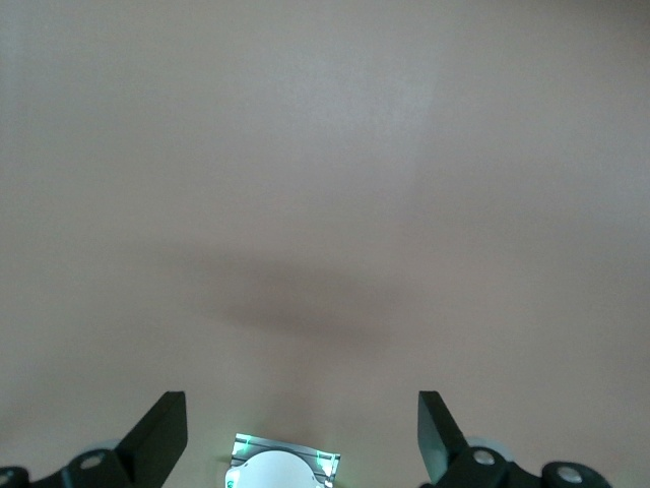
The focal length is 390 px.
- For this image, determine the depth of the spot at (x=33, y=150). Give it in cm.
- I'd estimate 60.5 centimetres.
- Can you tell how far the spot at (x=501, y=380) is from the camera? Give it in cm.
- 68.4 centimetres or so.
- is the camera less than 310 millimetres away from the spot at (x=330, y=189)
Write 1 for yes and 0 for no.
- 0
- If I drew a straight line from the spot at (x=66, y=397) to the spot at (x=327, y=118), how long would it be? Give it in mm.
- approx 660 millimetres
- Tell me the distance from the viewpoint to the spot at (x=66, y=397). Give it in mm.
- The camera is 692 millimetres from the spot at (x=66, y=397).
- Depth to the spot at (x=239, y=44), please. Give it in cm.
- The depth is 57.2 centimetres.
